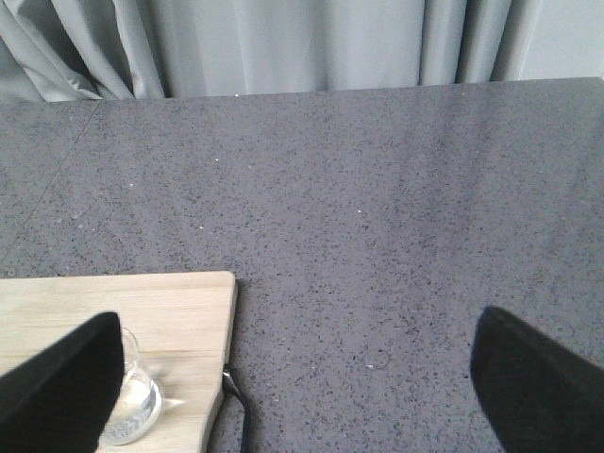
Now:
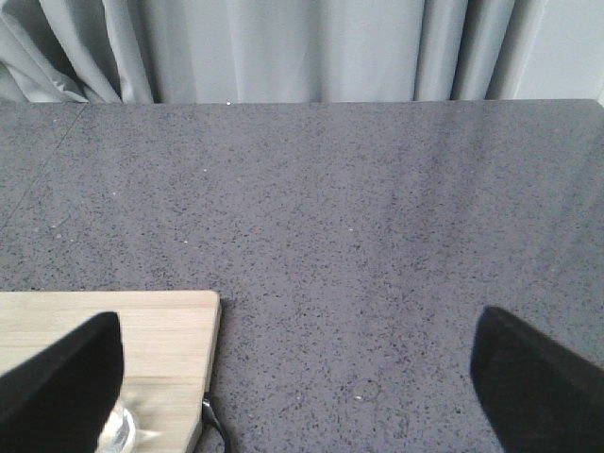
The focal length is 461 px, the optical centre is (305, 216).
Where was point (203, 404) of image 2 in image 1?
[223, 374]
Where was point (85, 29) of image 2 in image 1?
[97, 28]
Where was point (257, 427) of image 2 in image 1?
[274, 394]
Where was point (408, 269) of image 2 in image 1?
[415, 246]
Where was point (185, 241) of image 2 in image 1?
[200, 227]
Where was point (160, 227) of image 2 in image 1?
[176, 215]
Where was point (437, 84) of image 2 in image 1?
[441, 68]
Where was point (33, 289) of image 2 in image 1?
[59, 275]
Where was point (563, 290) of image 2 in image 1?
[568, 261]
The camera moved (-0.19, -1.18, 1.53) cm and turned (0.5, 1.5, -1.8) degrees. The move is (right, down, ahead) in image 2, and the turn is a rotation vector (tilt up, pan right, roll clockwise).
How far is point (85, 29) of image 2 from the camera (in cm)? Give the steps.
Same point in image 1: (97, 28)
Lens distortion: small
Without the rotation = (97, 28) rotated by (-0.5, -1.5, 1.8) degrees = (89, 24)
Shift in y = 24 - 29 = -5 px, too small to triangulate
Depth by eye ≈ 54.8 cm
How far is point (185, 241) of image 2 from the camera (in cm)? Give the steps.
Same point in image 1: (200, 227)
Lens distortion: small
Without the rotation = (200, 227) rotated by (-0.5, -1.5, 1.8) degrees = (187, 228)
Shift in y = 228 - 241 = -13 px
Pixels from centre = 228 - 216 = 12 px
Depth = (focal length × move down - pixels from centre × move ahead) / shift = (461 × (-1.18) - 12 × 1.53) / (-13) = (-543.98 - 18.36) / (-13) = -562.34 / (-13) = 43.3 cm
